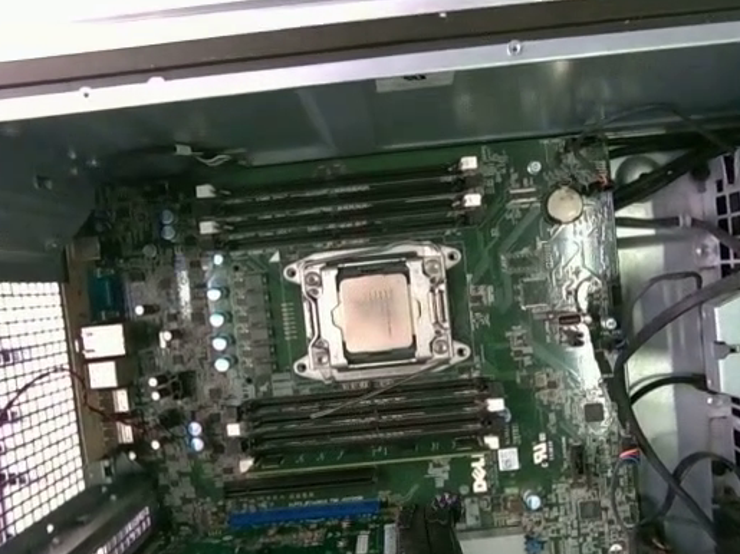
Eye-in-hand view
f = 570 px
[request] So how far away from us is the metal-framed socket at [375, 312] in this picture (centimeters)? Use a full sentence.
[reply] The scene depth at the metal-framed socket at [375, 312] is 32.7 cm.
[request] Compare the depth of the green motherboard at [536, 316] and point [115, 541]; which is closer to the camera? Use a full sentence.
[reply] Depth-wise, of the green motherboard at [536, 316] and point [115, 541], the nearer is point [115, 541].
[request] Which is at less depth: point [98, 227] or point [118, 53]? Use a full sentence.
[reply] Measured from the camera, the closer of point [98, 227] and point [118, 53] is point [118, 53].
